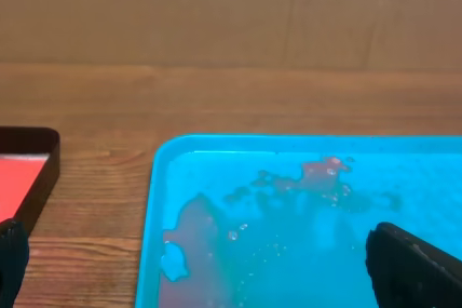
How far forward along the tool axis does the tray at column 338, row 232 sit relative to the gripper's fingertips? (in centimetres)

16 centimetres

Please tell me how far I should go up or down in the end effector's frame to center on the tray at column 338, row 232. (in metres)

down by 0.15 metres

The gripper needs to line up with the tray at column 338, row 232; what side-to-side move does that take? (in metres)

right by 0.12 metres

